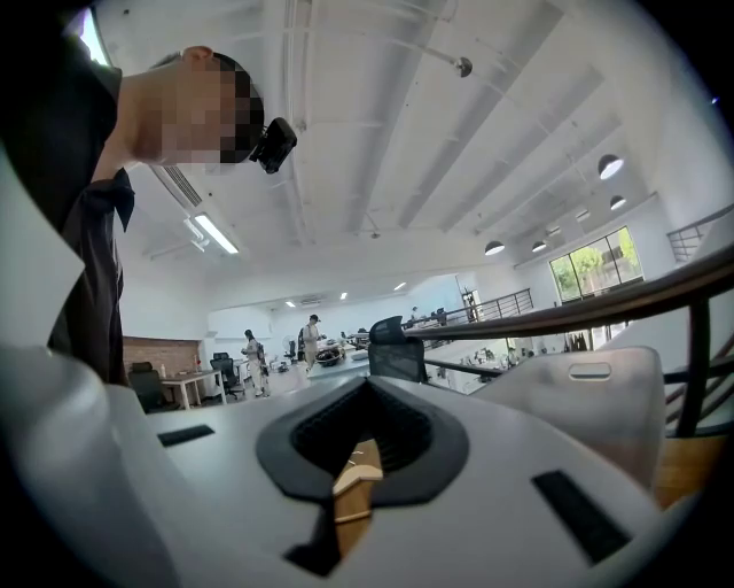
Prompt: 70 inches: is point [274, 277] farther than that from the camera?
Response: Yes.

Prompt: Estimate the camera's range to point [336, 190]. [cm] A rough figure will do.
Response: 289 centimeters.

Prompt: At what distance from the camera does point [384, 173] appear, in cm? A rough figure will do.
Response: 263 centimeters.

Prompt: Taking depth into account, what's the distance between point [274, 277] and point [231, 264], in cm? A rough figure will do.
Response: 125 centimeters.

